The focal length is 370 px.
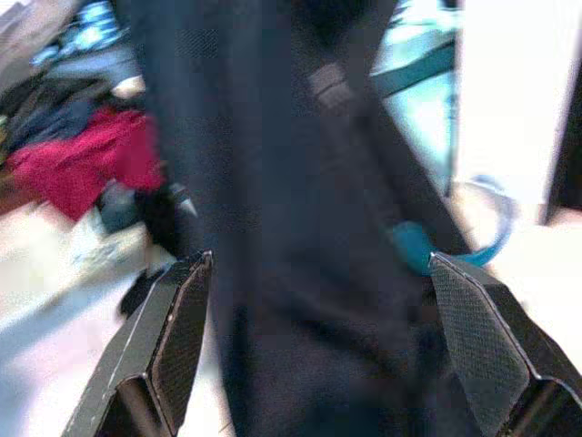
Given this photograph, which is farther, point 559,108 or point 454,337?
point 559,108

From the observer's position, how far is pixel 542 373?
67 millimetres

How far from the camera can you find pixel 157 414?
0.239 feet

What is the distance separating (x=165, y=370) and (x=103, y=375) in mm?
11

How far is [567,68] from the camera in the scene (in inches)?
35.24

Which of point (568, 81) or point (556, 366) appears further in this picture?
point (568, 81)

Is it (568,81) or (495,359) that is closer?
(495,359)

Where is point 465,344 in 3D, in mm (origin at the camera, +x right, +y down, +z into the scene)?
(43, 32, 90)

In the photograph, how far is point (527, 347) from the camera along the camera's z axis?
71mm

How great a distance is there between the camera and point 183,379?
0.267 ft

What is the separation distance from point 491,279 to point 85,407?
0.089 metres

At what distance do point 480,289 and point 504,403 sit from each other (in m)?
0.024

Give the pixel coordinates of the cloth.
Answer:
[400, 191]

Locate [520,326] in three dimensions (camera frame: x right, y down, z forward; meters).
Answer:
(0.047, 0.023, 0.076)

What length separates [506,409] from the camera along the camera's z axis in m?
0.072

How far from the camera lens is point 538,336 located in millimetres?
74

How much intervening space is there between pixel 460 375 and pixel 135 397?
0.075m

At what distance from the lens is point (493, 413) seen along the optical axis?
0.264 ft
